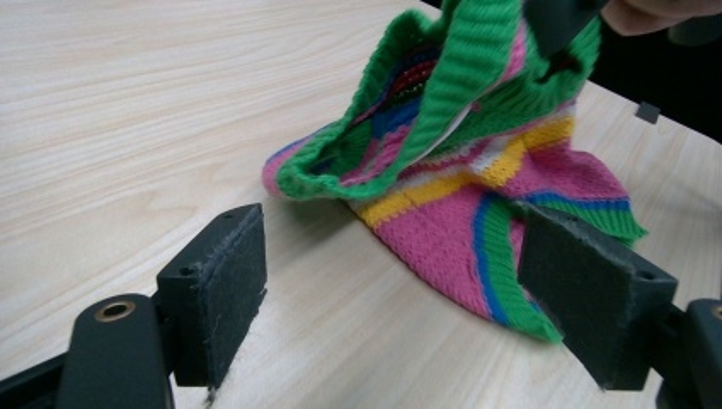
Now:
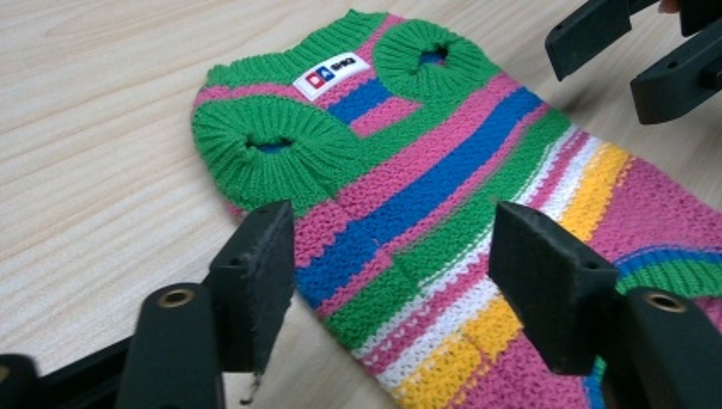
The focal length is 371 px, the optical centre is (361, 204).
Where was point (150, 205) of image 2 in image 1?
[178, 120]
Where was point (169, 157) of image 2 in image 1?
[190, 102]
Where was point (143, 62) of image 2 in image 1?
[175, 59]
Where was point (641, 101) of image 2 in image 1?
moved
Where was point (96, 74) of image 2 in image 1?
[146, 62]
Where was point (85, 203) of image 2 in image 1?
[140, 117]
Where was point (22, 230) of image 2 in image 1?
[104, 125]
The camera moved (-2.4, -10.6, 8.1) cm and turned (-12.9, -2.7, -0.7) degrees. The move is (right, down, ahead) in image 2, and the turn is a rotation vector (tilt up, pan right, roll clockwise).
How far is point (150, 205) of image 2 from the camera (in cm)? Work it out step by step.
Same point in image 1: (178, 120)
Lens distortion: small
Without the rotation = (178, 120) rotated by (12.9, 2.7, 0.7) degrees = (187, 27)
Shift in y = 27 − 205 = -178 px
Pixels from centre = 27 − 204 = -177 px
Depth = (focal length × move down − pixels from centre × move ahead) / shift = (371 × (-10.6) − (-177) × 8.1) / (-178) = (-3932.6 − (-1433.7)) / (-178) = -2498.9 / (-178) = 14.0 cm
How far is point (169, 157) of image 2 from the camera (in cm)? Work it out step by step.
Same point in image 1: (190, 102)
Lens distortion: small
Without the rotation = (190, 102) rotated by (12.9, 2.7, 0.7) degrees = (198, 6)
Shift in y = 6 − 157 = -151 px
Pixels from centre = 6 − 204 = -198 px
Depth = (focal length × move down − pixels from centre × move ahead) / shift = (371 × (-10.6) − (-198) × 8.1) / (-151) = (-3932.6 − (-1603.8)) / (-151) = -2328.8 / (-151) = 15.4 cm
